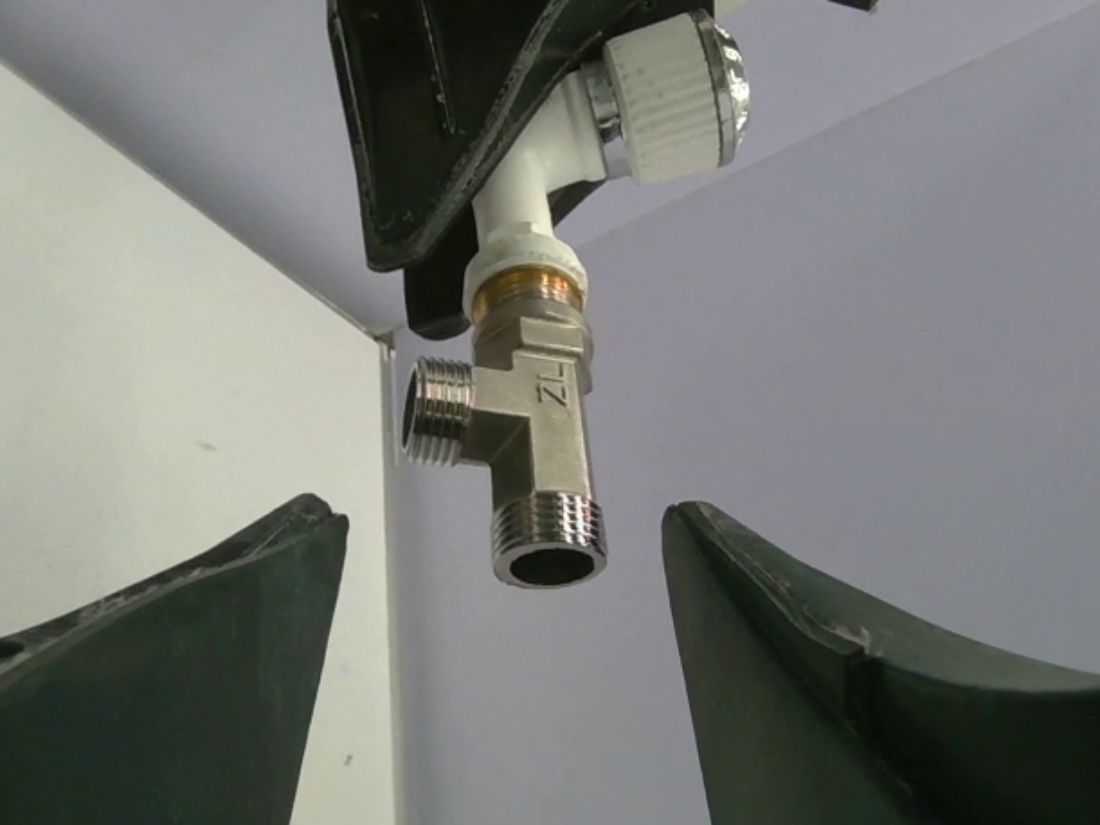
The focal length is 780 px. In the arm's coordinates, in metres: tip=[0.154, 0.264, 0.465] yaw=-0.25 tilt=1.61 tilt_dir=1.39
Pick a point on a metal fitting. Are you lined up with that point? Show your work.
Metal fitting: pixel (495, 407)
Where the gripper would land if lowered straight down: (501, 513)
Gap right in the picture ≈ -0.014 m
Gap up in the picture ≈ 0.012 m
Picture right, in the arm's axes = (cos(yaw), sin(yaw)) = (cos(-0.25), sin(-0.25)) = (0.969, -0.247)
Picture up, in the arm's axes = (-sin(yaw), cos(yaw)) = (0.247, 0.969)
Move = gap right * picture right + gap up * picture up = -0.014 * (0.969, -0.247) + 0.012 * (0.247, 0.969) = (-0.011, 0.015) m
Target = tip + move = (0.154, 0.264) + (-0.011, 0.015) = (0.143, 0.279) m
Distance to move = sqrt((-0.011)^2 + 0.015^2) = 0.019 m
Lined up (within 0.02 m)? 0.019 < 0.02, so yes
